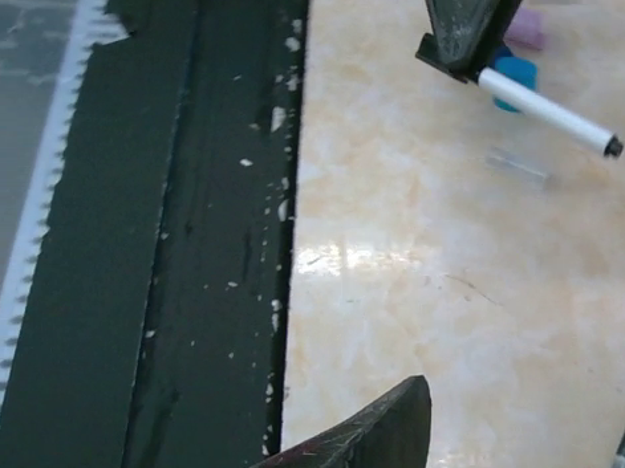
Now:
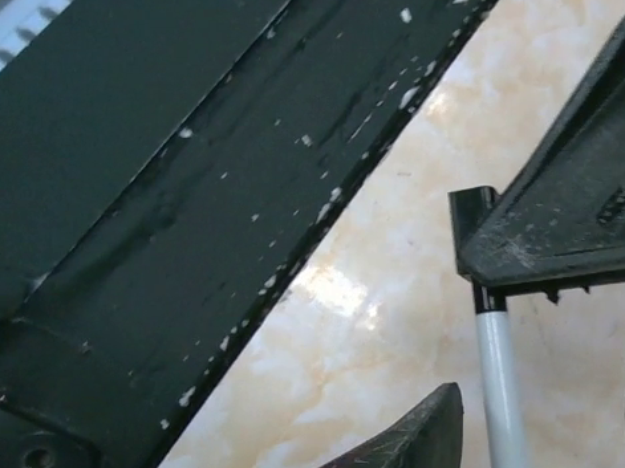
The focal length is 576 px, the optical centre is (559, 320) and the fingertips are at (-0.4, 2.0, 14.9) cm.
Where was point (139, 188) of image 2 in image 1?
[144, 385]
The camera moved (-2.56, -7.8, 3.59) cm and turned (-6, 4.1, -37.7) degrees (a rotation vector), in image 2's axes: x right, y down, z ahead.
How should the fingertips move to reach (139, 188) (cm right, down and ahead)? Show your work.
Same point in image 1: (144, 385)
Lens distortion: small
With the camera's turn undone = (144, 385) rotated by (6, -4.1, 37.7) degrees = (143, 30)
Disparity in y = 30 − 188 = -158 px
Pixels from centre = 30 − 320 = -290 px
Depth = (focal length × move down − pixels from centre × move ahead) ÷ disparity = (576 × (-7.8) − (-290) × 3.59) ÷ (-158) = (-4492.8 − (-1041.1)) ÷ (-158) = -3451.7 ÷ (-158) = 21.8 cm
Right of the camera ≈ -16.1 cm
Down from the camera ≈ -5.1 cm
Offset = (right, down, depth) − fingertips = (-16.1, -5.1, 21.8) − (-0.4, 2.0, 14.9) = (-15.7, -7.1, 6.9) cm
Would closing now pinch that exact spot? no
